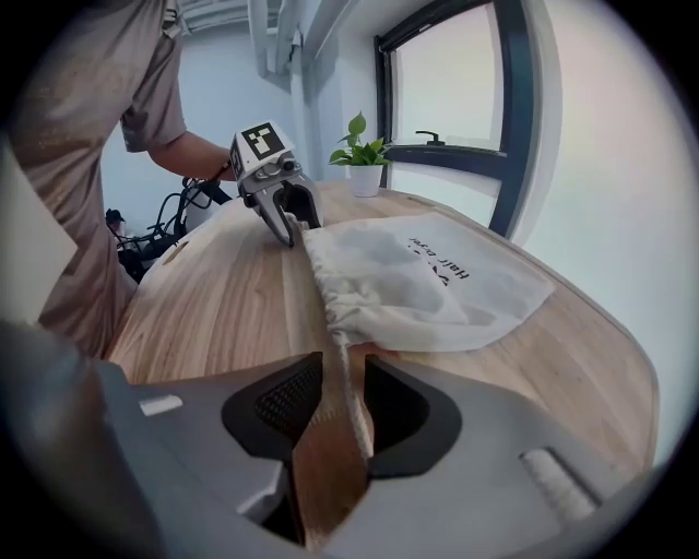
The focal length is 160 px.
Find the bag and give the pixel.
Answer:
(426,277)

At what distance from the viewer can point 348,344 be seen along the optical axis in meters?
0.121

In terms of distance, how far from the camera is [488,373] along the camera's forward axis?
8.9 centimetres

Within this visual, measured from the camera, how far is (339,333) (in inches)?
4.88

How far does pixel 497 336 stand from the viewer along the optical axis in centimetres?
10.3

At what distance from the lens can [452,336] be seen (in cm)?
11.5

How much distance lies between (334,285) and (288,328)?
0.056m

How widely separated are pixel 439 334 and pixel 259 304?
17.1cm

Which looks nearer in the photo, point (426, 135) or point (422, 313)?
point (422, 313)

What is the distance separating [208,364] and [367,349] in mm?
136

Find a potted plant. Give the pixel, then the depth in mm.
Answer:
(365, 164), 429 mm

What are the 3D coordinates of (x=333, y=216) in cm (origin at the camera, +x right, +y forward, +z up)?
(-3.2, 35.7, 13.4)

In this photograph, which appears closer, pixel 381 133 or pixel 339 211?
pixel 339 211

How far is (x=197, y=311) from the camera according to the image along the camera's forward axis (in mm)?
152

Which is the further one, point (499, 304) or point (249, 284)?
point (249, 284)

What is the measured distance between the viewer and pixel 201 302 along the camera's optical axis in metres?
0.162

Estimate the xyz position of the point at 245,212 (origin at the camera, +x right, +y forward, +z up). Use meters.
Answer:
(-0.339, 0.475, 0.212)

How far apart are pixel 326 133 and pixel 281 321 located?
159.5 cm

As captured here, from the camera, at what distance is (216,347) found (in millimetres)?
119
